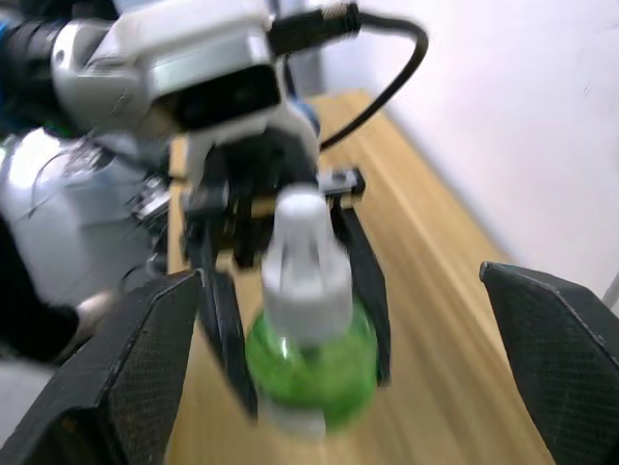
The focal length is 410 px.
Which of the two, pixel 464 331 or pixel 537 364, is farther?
pixel 464 331

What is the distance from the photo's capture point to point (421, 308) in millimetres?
353

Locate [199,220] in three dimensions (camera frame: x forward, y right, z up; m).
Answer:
(0.166, -0.045, 0.005)

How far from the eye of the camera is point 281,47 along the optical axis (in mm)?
145

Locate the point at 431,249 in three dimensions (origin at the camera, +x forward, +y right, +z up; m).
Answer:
(0.399, 0.120, -0.017)

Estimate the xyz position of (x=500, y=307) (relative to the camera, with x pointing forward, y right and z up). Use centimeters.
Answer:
(9.8, 4.6, -1.8)

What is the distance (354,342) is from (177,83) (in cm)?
9.7

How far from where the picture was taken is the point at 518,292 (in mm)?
88

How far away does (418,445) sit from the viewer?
0.272 metres

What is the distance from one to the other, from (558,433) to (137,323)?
79 millimetres

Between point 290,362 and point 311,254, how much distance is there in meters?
0.034

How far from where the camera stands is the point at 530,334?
82 mm

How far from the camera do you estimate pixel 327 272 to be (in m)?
0.119

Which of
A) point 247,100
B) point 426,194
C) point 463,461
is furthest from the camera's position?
point 426,194

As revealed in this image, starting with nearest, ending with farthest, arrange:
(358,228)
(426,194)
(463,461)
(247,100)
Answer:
(247,100) → (358,228) → (463,461) → (426,194)

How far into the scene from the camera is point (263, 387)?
0.417 feet

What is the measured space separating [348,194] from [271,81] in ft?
0.250

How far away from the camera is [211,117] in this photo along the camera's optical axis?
0.469 feet

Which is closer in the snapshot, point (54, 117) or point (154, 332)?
point (154, 332)

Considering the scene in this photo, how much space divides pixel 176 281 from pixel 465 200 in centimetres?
39.1

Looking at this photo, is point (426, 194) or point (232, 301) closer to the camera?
point (232, 301)

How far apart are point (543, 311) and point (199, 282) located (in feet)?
0.252

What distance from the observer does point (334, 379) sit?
0.405 feet
